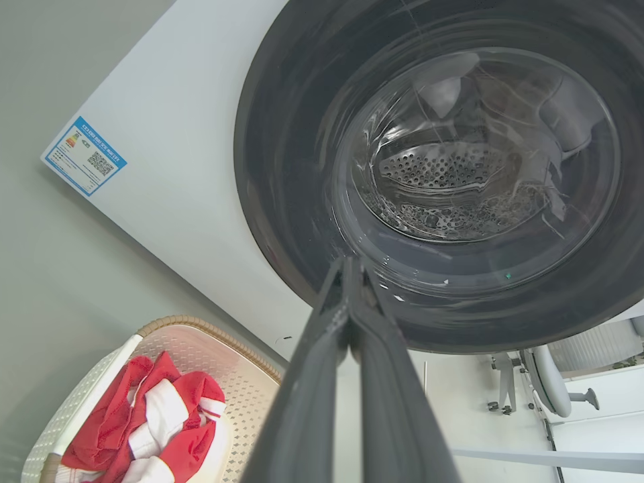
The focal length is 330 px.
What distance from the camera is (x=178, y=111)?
1.245 ft

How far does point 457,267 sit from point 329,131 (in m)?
0.26

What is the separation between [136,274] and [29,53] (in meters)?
0.33

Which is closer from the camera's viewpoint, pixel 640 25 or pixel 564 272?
pixel 640 25

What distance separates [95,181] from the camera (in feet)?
1.48

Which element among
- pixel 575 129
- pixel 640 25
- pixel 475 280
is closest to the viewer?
pixel 640 25

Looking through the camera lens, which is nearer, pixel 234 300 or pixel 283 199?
pixel 283 199

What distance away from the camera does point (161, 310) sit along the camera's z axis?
520 millimetres

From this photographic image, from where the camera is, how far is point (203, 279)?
1.835 feet

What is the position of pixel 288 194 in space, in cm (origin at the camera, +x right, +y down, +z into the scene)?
(-3.9, -5.5, 39.4)

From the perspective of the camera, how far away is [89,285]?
1.468 ft

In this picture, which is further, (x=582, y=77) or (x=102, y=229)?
(x=102, y=229)

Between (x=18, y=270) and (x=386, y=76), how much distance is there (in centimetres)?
45.7

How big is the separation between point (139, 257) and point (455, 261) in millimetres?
473

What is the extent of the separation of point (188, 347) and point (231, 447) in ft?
0.54

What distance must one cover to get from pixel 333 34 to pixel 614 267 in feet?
1.27

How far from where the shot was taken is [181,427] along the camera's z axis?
39.2cm

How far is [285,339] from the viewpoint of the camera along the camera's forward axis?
63.5 cm

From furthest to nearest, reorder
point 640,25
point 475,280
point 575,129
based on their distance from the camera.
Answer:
point 475,280 → point 575,129 → point 640,25

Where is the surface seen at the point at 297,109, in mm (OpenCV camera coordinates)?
(-23, -131, 332)

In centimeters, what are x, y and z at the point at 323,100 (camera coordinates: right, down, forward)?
(0.2, -13.8, 32.7)

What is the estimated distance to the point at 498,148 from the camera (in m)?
0.36

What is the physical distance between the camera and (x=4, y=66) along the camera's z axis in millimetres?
424
